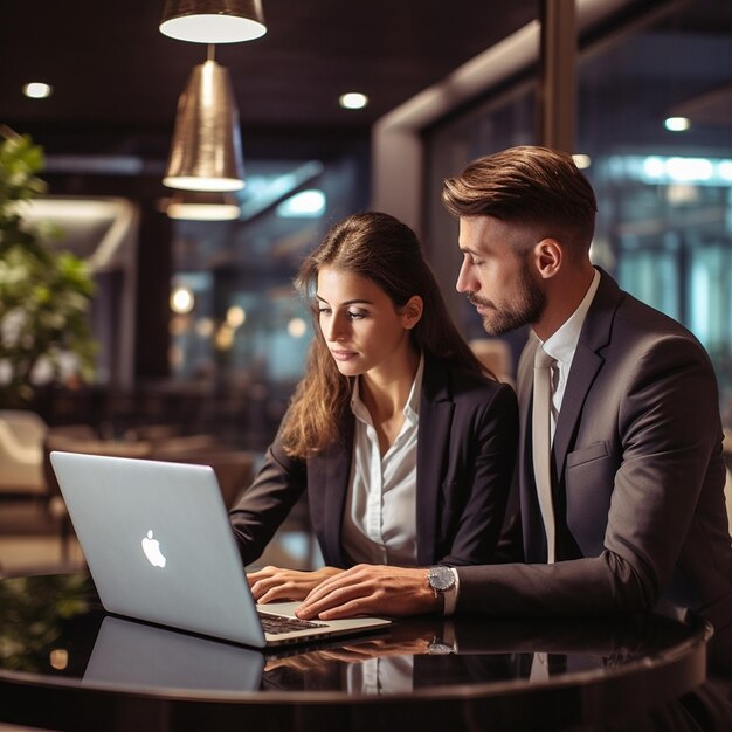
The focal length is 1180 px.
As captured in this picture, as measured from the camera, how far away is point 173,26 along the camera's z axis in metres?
2.97

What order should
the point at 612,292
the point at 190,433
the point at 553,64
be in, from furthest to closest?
the point at 190,433 > the point at 553,64 > the point at 612,292

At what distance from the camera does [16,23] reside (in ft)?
13.2

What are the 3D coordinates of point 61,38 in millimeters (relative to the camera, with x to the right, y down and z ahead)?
(-1044, -1124, 4031)

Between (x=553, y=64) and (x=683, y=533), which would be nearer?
(x=683, y=533)

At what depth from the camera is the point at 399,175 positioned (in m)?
7.75

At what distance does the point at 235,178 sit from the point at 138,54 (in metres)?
0.92

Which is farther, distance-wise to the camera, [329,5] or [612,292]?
[329,5]

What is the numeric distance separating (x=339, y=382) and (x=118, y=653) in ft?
3.42

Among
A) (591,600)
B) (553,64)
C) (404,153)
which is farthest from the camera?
(404,153)

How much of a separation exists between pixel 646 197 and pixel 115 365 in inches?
248

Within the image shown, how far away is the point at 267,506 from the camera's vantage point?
2637 millimetres

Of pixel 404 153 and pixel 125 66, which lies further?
pixel 404 153

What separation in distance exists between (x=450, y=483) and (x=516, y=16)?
7.25ft

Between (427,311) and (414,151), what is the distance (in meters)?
4.51

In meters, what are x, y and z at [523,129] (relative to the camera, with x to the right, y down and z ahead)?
(0.85, -1.28, 6.34)

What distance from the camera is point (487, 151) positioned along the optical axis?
728cm

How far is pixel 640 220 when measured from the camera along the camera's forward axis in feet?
17.6

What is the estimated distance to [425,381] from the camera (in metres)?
2.61

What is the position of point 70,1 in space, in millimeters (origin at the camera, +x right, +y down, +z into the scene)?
(-992, -1224, 3953)

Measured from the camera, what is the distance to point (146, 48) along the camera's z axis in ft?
13.0

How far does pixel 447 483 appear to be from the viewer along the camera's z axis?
8.22ft

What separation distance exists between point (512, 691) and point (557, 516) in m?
0.86
